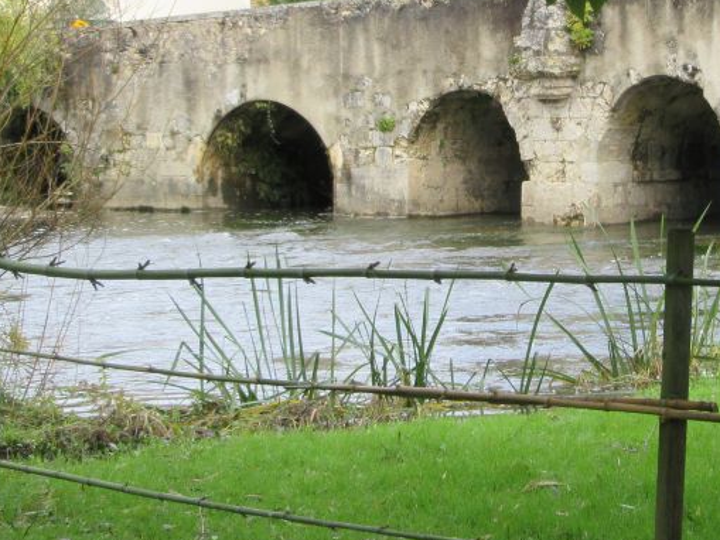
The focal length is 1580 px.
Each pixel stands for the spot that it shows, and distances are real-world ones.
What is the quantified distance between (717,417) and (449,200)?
17196mm

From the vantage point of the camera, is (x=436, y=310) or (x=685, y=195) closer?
(x=436, y=310)

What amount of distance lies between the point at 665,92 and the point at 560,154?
56.1 inches

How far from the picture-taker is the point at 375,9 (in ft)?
63.3

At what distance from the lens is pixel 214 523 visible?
199 inches

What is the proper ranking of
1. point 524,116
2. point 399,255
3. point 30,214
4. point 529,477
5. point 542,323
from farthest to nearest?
point 524,116 > point 399,255 > point 542,323 > point 30,214 > point 529,477

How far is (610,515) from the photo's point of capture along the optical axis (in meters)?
4.84

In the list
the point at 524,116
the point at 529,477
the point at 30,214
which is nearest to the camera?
the point at 529,477

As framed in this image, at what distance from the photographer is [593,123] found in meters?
17.5

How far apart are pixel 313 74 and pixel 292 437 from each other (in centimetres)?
1402

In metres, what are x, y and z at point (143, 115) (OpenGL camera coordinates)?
(-2.94, 2.12, -21.85)

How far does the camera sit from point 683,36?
16.4 meters

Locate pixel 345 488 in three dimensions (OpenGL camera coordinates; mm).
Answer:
(-43, -727, -5384)

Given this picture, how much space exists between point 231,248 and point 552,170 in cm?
387

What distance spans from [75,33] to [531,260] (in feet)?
16.3

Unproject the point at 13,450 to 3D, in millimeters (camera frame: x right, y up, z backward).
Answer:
(-1384, -718, -6580)

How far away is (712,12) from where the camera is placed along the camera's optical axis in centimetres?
1608

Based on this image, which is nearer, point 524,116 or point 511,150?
point 524,116

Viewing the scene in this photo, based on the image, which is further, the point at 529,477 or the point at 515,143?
the point at 515,143

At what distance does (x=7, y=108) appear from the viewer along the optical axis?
740 cm

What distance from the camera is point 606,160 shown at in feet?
58.3

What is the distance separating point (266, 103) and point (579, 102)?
5.46m

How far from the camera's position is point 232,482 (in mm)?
5539
